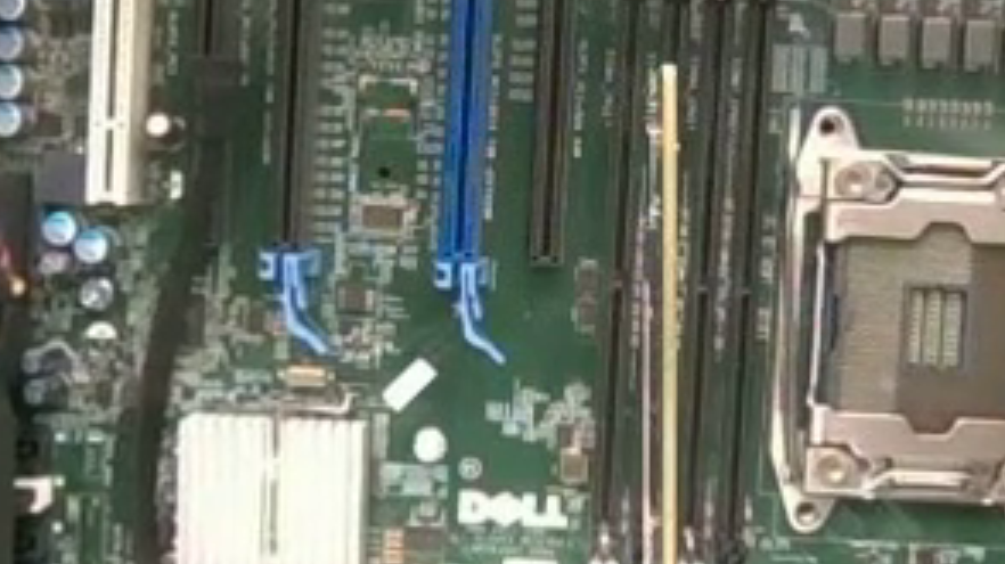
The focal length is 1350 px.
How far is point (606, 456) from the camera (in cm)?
32.7
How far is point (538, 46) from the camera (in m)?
0.324
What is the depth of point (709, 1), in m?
0.321
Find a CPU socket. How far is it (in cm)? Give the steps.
Location: (931, 323)
Edge pixels: (925, 501), (936, 156)
Size in the image = √((936 − 925)² + (501 − 156)²) = 345 px
Real size ≈ 8.4 cm
Distance from the camera = focal length × real size ÷ size in the image = 1350 × 8.4 ÷ 345 = 32.9 cm
